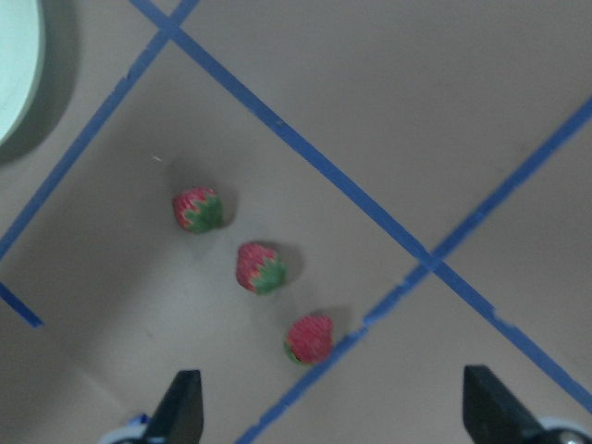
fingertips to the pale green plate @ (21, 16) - 12 in
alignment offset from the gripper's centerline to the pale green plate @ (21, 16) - left: 8 in, up: 7 in
